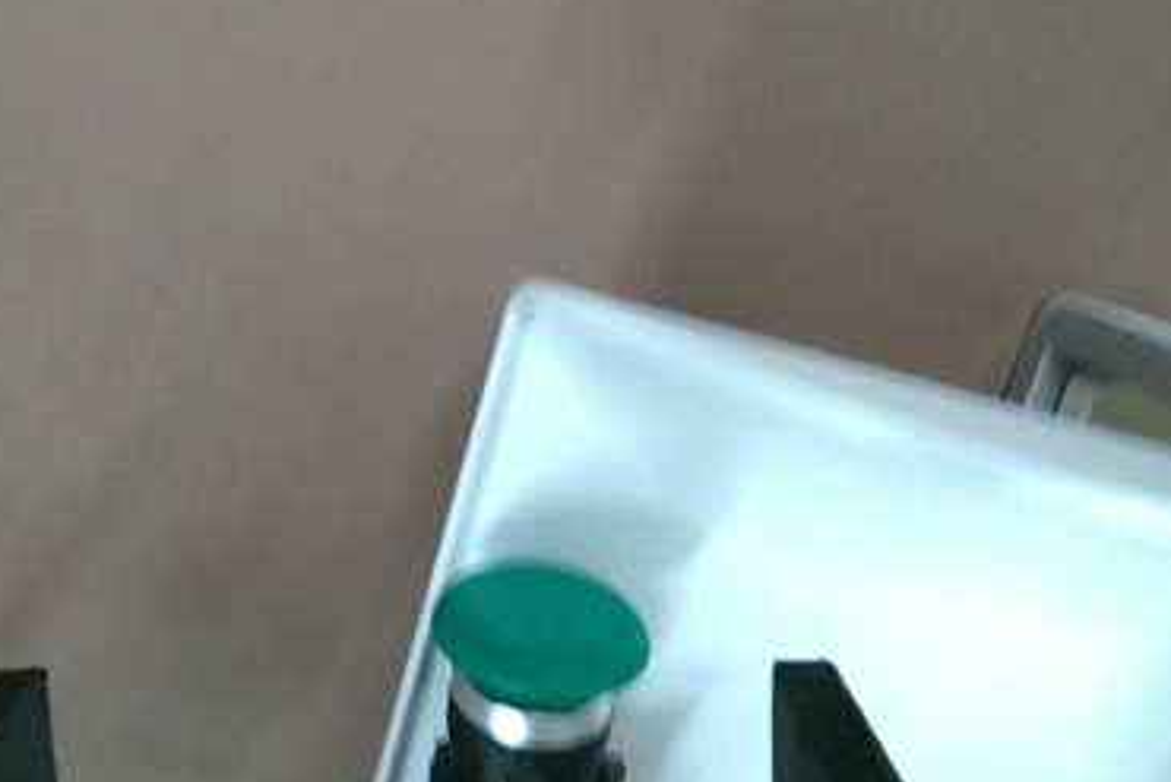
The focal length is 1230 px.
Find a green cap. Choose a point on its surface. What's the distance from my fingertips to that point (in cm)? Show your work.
Where the fingertips would meet: pixel (411, 685), depth ≈ 16.4 cm
Green cap: pixel (536, 631), depth ≈ 21.3 cm
Forward = object depth - fingertip depth = 21.3 - 16.4 = 4.9 cm
Right of the fingertips ≈ 1.9 cm
Down from the fingertips ≈ 0.8 cm
Distance = √(forward² + right² + down²) = √(4.9² + 1.9² + 0.8²) = 5.3 cm
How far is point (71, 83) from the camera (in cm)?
30.0
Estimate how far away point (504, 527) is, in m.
0.23
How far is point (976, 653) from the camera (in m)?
0.24
